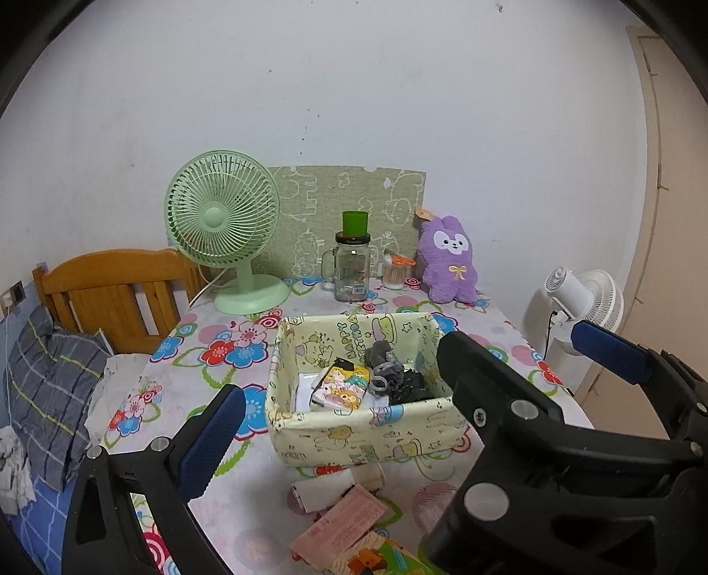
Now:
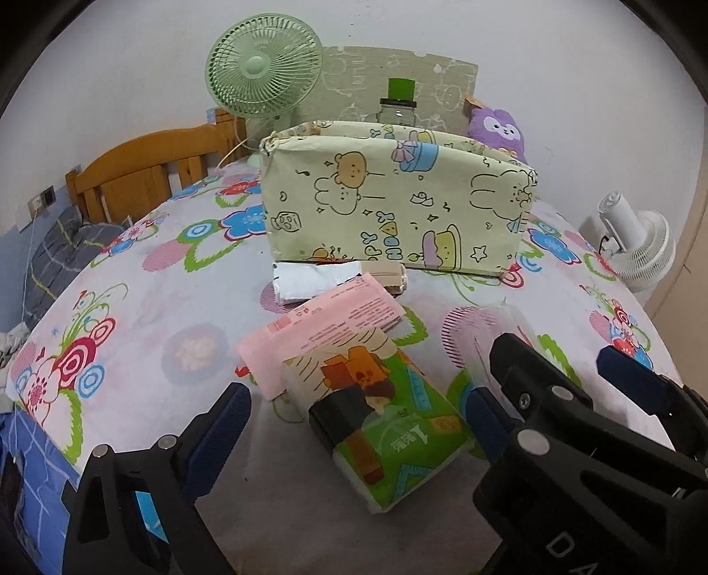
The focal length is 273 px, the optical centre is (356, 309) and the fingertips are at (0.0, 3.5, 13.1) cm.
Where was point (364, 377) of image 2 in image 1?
[370, 563]
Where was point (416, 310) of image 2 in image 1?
[393, 498]
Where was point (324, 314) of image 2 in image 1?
[339, 522]
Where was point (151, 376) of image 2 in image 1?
[233, 566]
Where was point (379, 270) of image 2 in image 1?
[365, 478]
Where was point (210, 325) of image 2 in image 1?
[259, 529]
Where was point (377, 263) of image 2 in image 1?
[362, 469]
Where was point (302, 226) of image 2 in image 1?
[307, 458]
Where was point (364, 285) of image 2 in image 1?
[358, 495]
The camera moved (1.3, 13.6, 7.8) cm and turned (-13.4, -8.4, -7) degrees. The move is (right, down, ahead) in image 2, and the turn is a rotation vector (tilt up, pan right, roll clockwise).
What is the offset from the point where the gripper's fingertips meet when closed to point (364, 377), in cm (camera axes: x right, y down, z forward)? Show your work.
Match in image 1: (370, 563)
Lens distortion: too large to triangulate
Depth by eye ≈ 11.1 cm
Right of the camera = (x − centre x) × depth / focal length = (364 − 356) × 11.1 / 273 = 0.3 cm
Down from the camera = (y − centre y) × depth / focal length = (377 − 309) × 11.1 / 273 = 2.8 cm
Offset = (right, down, depth) − fingertips = (0.3, 2.8, 11.1) − (0.0, 3.5, 13.1) = (0.3, -0.7, -2.0) cm
Between the fingers? maybe
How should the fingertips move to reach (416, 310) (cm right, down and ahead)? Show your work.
Match in image 1: (393, 498)
Lens distortion: too large to triangulate
Depth by eye ≈ 17.5 cm
Right of the camera = (x − centre x) × depth / focal length = (416 − 356) × 17.5 / 273 = 3.8 cm
Down from the camera = (y − centre y) × depth / focal length = (310 − 309) × 17.5 / 273 = 0.1 cm
Offset = (right, down, depth) − fingertips = (3.8, 0.1, 17.5) − (0.0, 3.5, 13.1) = (3.8, -3.4, 4.4) cm
Between the fingers? no
